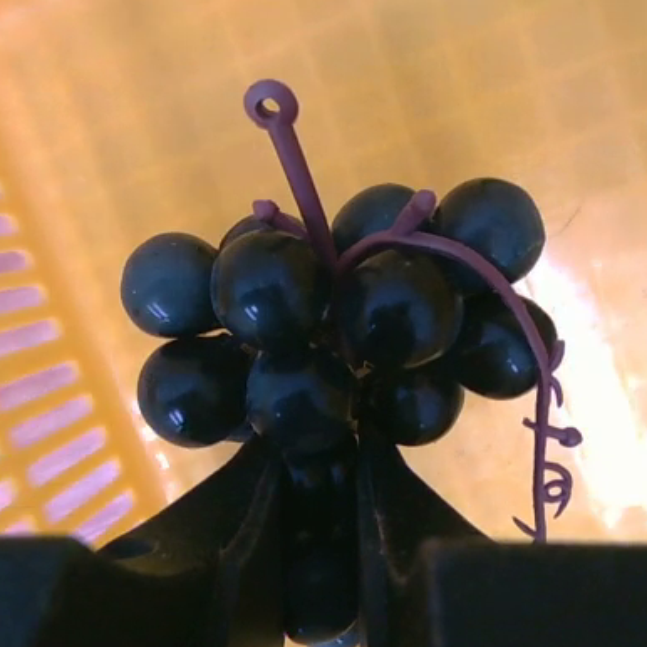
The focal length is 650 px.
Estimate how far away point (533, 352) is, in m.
0.135
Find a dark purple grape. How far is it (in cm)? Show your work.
Location: (168, 270)
Opposite edges: (167, 233), (169, 335)
Span in the image = sqrt((169 - 167)^2 + (335 - 233)^2) = 102 px
Physical span: about 2.0 cm
Distance from the camera = focal length * physical span / span in the image = 650 * 2.0 / 102 = 12.7 cm
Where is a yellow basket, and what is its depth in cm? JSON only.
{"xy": [34, 113], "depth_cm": 25.3}
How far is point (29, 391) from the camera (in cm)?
23.6
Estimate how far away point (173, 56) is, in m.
0.239
